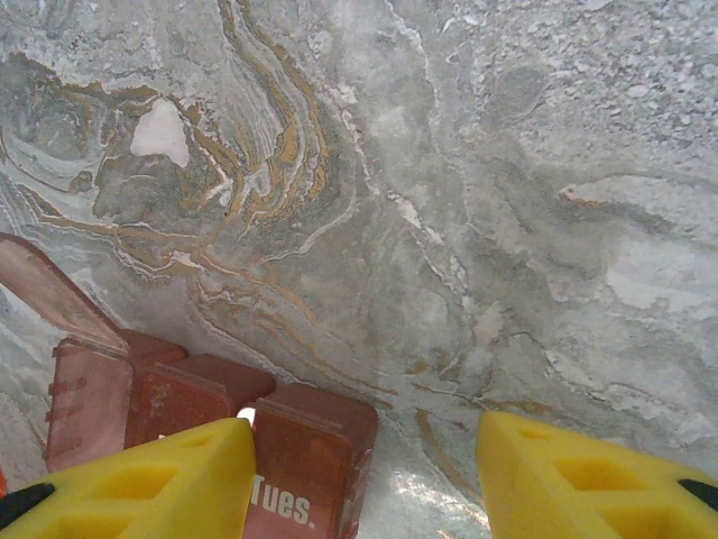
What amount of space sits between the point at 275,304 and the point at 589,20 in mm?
98

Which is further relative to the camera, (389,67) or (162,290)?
(162,290)

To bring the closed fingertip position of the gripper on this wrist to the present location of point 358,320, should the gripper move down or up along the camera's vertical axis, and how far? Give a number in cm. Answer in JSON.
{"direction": "up", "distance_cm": 2.3}

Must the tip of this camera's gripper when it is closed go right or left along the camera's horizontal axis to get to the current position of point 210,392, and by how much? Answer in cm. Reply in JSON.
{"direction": "left", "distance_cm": 3.5}

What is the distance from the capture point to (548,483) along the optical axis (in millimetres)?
63

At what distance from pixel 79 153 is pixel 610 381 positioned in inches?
6.34

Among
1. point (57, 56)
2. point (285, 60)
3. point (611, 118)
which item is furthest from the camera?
point (57, 56)

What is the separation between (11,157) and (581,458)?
0.185 meters

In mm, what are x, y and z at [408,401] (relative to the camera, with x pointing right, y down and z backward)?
(12, 32, -107)

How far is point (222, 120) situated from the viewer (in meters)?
0.120

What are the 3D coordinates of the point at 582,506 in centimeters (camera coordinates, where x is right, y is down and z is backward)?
(2.9, 3.1, -5.7)

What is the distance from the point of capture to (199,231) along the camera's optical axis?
124 mm

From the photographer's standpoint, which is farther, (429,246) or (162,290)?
(162,290)

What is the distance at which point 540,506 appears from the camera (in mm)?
63

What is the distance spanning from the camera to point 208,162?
4.81 inches

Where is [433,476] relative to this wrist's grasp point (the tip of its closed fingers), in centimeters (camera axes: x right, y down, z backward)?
(1.7, 1.5, -1.2)

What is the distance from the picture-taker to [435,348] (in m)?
0.104

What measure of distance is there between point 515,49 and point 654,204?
4.4 centimetres

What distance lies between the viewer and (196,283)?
4.92 inches

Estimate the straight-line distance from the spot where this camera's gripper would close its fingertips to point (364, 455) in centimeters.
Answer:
0.7

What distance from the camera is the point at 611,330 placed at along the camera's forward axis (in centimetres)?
9.2

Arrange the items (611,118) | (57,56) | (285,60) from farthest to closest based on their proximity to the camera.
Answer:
(57,56)
(285,60)
(611,118)

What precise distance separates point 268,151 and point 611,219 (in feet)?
0.275

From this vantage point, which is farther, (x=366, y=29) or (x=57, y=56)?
(x=57, y=56)

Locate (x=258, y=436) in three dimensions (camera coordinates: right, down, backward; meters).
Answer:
(-0.022, 0.037, -0.096)

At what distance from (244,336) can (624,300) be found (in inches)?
3.66

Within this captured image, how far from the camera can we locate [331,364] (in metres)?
0.113
